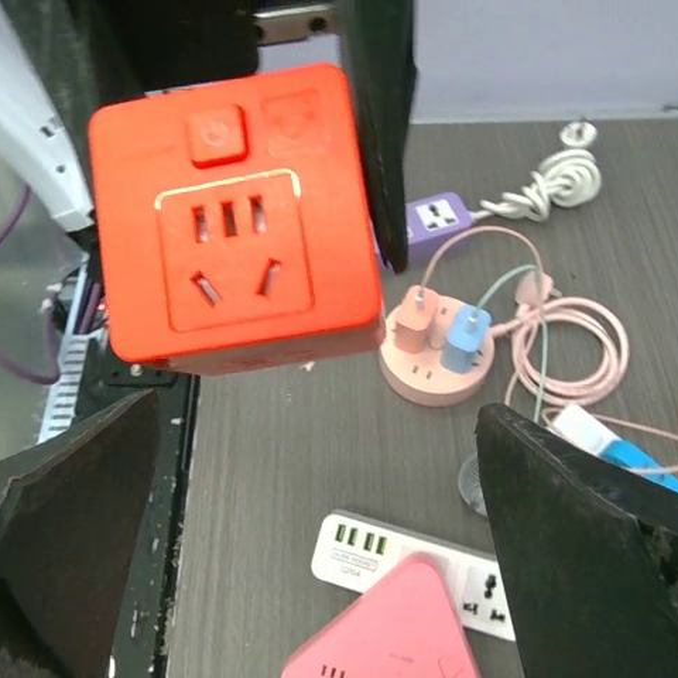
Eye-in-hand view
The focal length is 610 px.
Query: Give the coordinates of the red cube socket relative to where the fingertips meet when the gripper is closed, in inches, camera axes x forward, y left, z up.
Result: [-0.8, 0.6, 1.1]
